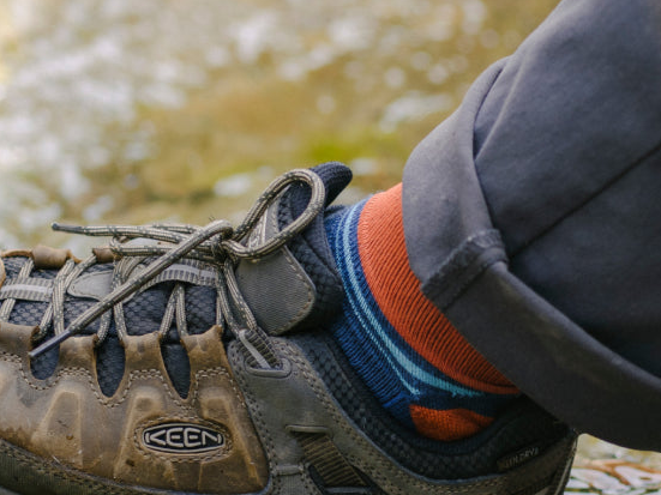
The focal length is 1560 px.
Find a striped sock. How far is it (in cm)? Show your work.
Position in the image: (407, 329)
Edge pixels: (340, 212), (467, 436)
Size in pixels = √((467 - 340)² + (436 - 212)²) = 257 px
Physical size ≈ 9.6 cm
Distance from the camera = focal length × physical size / size in pixels = 1560 × 9.6 / 257 = 58.3 cm
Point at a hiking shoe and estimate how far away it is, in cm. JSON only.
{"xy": [172, 398], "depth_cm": 59.1}
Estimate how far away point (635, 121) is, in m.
0.503
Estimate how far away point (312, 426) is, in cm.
58.2
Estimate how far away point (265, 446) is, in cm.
58.9
